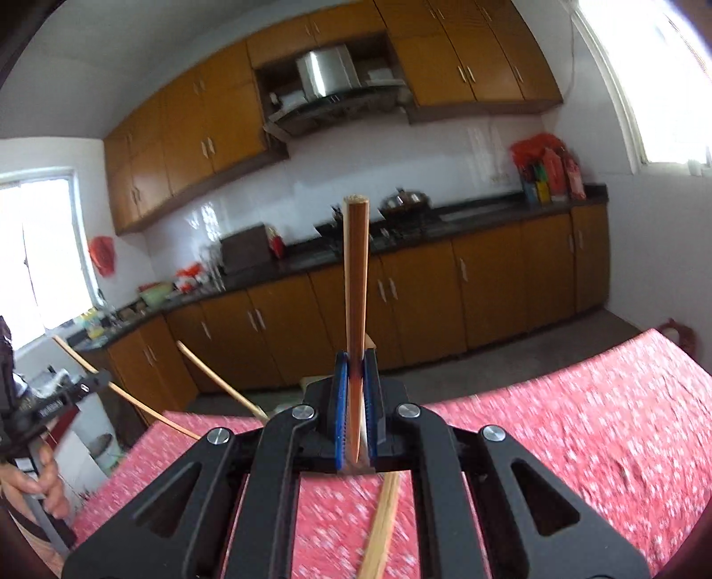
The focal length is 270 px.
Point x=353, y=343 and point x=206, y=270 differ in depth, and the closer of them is point x=353, y=343.
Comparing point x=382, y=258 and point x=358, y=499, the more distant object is point x=382, y=258.
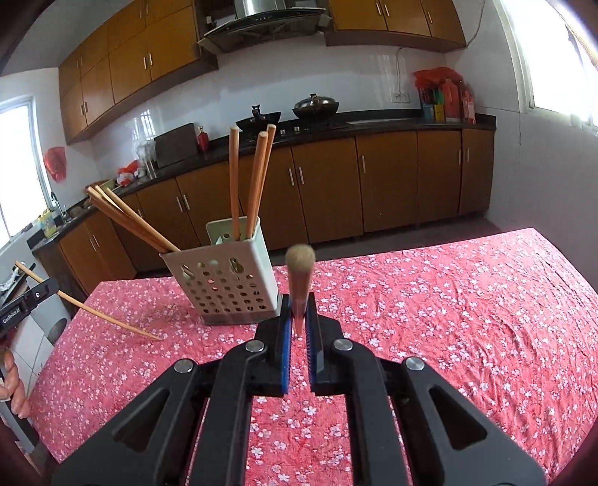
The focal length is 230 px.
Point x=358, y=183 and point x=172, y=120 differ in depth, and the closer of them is point x=358, y=183.
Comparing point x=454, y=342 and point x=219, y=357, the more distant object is point x=219, y=357.
